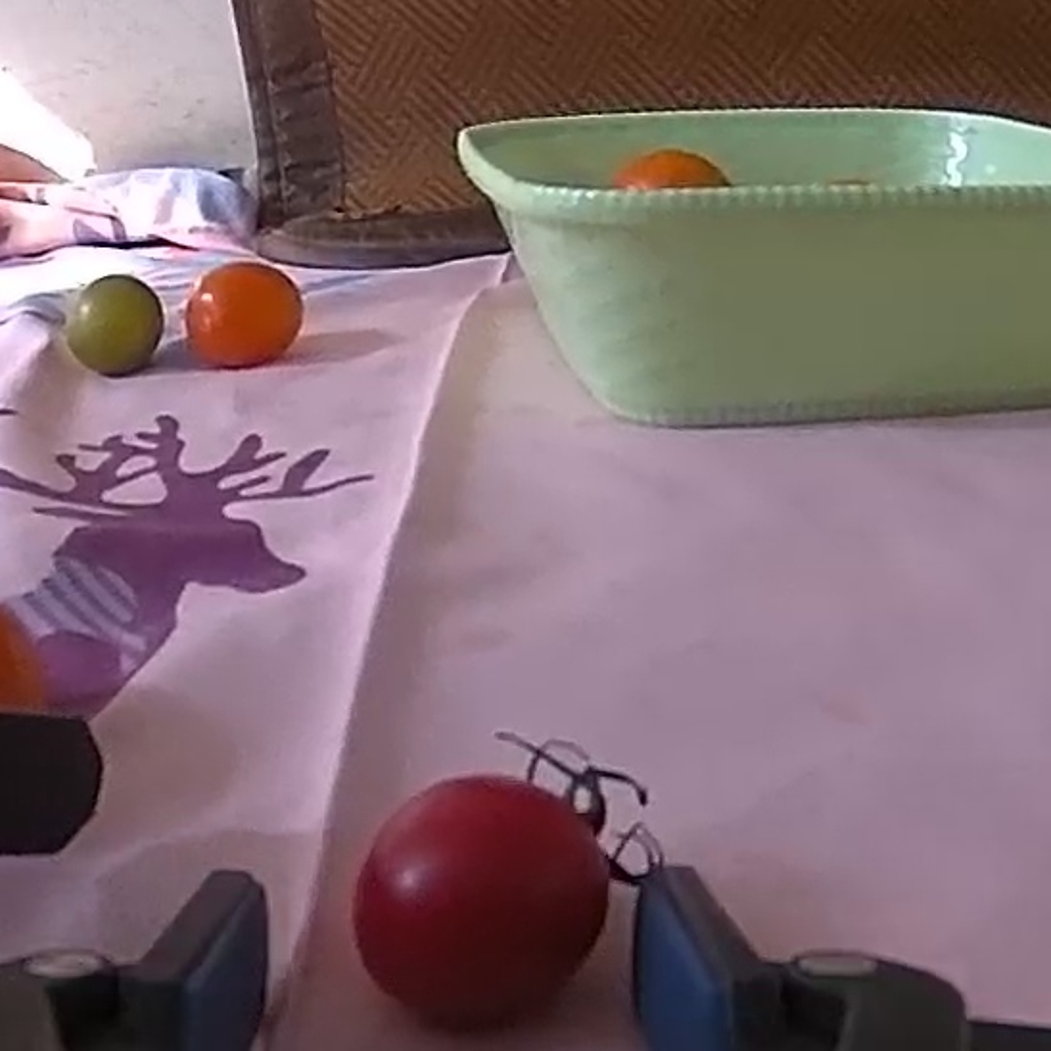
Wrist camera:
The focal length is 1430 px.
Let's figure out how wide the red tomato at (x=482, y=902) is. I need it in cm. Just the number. 2.6
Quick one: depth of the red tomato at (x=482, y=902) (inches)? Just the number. 5.7
